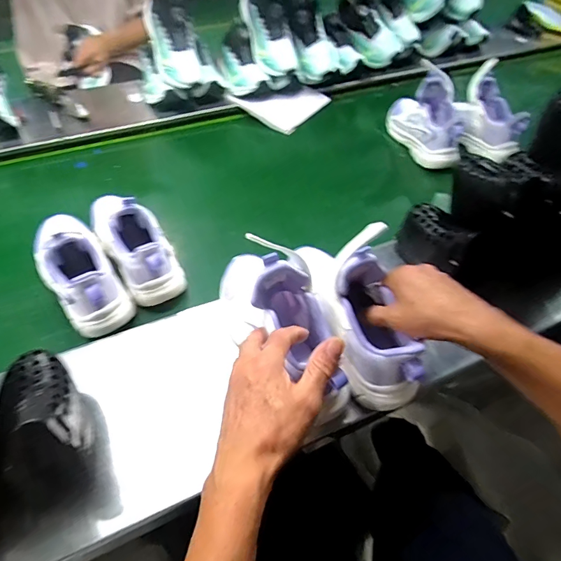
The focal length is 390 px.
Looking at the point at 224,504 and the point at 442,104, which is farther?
the point at 442,104

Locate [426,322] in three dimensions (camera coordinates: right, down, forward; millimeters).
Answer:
(144, 41, 385)

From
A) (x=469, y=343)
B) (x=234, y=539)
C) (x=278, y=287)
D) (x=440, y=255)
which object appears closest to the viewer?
(x=234, y=539)

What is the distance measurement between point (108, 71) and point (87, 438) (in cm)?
109.7

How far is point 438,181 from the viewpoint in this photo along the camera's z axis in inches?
30.36

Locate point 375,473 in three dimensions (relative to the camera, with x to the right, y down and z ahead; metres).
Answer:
(0.230, 0.468, 0.948)

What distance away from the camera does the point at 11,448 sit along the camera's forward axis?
13.33 inches

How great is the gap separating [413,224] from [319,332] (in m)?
0.246

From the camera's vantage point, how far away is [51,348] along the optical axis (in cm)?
56.6

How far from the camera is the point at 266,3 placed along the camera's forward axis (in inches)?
34.20

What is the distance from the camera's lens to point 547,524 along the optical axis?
858 mm

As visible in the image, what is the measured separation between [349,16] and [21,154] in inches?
33.18

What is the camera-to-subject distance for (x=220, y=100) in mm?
954

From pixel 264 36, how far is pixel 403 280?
75.2cm

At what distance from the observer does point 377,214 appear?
715mm

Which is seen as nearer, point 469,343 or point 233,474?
point 233,474

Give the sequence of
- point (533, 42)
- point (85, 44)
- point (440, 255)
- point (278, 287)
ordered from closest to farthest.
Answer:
point (278, 287), point (440, 255), point (85, 44), point (533, 42)

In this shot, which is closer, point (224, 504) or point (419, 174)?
point (224, 504)

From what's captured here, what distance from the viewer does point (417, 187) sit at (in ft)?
2.703

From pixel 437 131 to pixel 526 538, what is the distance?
0.899 meters

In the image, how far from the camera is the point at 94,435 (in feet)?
1.396

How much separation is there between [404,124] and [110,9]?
36.53 inches

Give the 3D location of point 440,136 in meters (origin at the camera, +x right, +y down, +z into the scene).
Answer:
(0.311, -0.281, 0.759)
